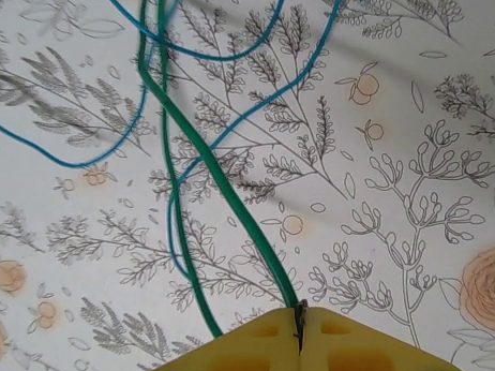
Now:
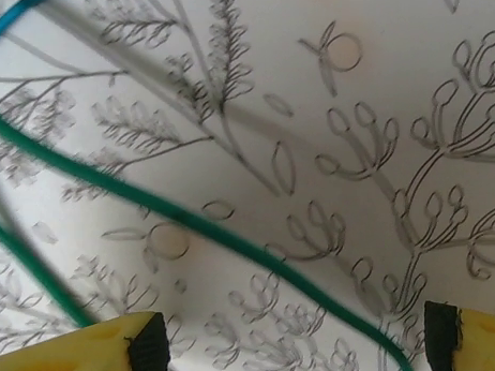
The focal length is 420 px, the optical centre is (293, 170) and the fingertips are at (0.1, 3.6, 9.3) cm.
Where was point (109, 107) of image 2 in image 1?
[270, 159]
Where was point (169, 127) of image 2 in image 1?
[296, 167]
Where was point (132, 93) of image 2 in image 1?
[281, 152]
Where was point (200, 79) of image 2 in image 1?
[312, 145]
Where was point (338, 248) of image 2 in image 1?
[378, 227]
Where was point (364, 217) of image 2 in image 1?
[390, 209]
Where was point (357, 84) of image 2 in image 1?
[382, 145]
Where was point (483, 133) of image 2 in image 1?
[443, 166]
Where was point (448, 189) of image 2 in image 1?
[430, 194]
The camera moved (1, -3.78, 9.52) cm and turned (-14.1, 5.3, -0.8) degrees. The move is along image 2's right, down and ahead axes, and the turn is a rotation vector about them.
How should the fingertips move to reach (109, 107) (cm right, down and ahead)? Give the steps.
Same point in image 1: (270, 159)
Lens distortion: small
With the camera's turn undone = (270, 159) rotated by (14.1, -5.3, 0.8) degrees = (230, 51)
Disparity in x = 230 - 109 = 121 px
Pixels from centre = 230 - 293 = -63 px
Depth = (focal length · move right - pixels from centre · move ahead) / disparity = (420 · 1 - (-63) · 9.52) / 121 = (420 - (-599.76)) / 121 = 1019.76 / 121 = 8.4 cm
Right of the camera = (x - centre x) · depth / focal length = (109 - 293) · 8.4 / 420 = -3.7 cm
Down from the camera = (y - centre y) · depth / focal length = (107 - 170) · 8.4 / 420 = -1.3 cm
Offset = (right, down, depth) - fingertips = (-3.7, -1.3, 8.4) - (0.1, 3.6, 9.3) = (-3.8, -4.9, -0.9) cm
Between the fingers? no
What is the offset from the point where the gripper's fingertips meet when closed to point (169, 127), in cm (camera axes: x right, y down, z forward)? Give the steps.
Same point in image 1: (296, 167)
Lens distortion: small
With the camera's turn undone = (296, 167) rotated by (14.1, -5.3, 0.8) degrees = (257, 61)
Disparity in x = 257 - 169 = 88 px
Pixels from centre = 257 - 293 = -36 px
Depth = (focal length · move right - pixels from centre · move ahead) / disparity = (420 · 1 - (-36) · 9.52) / 88 = (420 - (-342.72)) / 88 = 762.72 / 88 = 8.7 cm
Right of the camera = (x - centre x) · depth / focal length = (169 - 293) · 8.7 / 420 = -2.6 cm
Down from the camera = (y - centre y) · depth / focal length = (127 - 170) · 8.7 / 420 = -0.9 cm
Offset = (right, down, depth) - fingertips = (-2.6, -0.9, 8.7) - (0.1, 3.6, 9.3) = (-2.7, -4.5, -0.6) cm
Between the fingers? no
